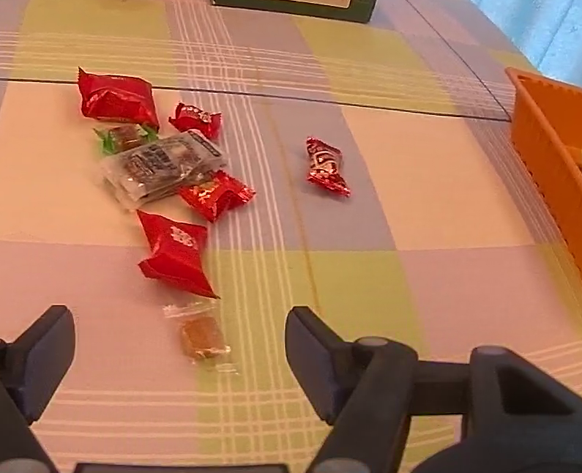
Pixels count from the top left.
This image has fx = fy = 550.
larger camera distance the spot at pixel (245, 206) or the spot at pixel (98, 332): the spot at pixel (245, 206)
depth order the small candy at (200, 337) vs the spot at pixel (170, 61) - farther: the spot at pixel (170, 61)
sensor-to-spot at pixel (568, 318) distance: 0.396 metres
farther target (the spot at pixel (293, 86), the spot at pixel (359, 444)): the spot at pixel (293, 86)
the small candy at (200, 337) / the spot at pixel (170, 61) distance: 0.288 metres
